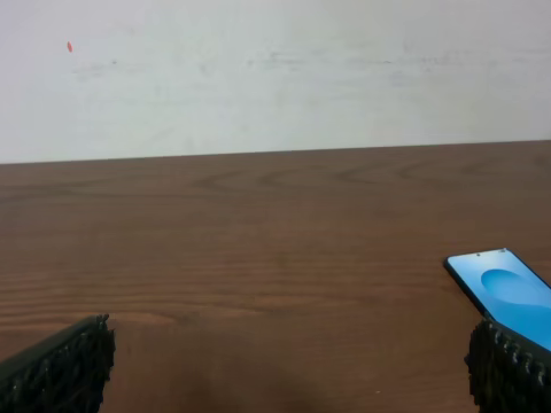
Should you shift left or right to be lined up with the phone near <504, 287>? Right
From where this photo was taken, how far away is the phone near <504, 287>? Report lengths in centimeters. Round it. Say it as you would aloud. Thirty-four centimetres
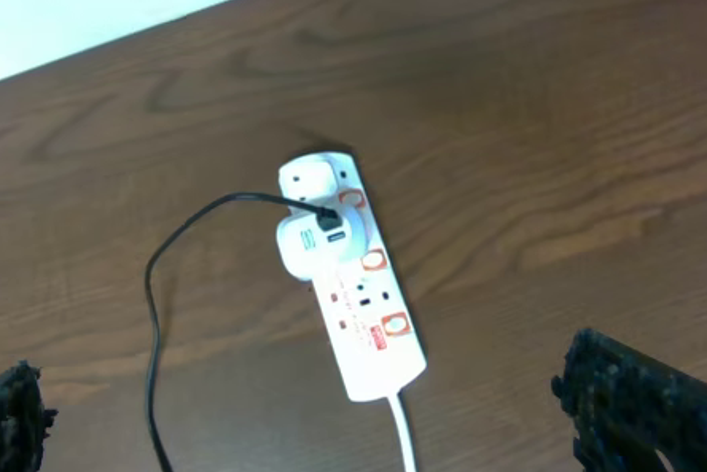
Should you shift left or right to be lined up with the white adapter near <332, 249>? Right
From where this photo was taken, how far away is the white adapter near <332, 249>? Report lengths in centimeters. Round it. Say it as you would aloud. Forty centimetres
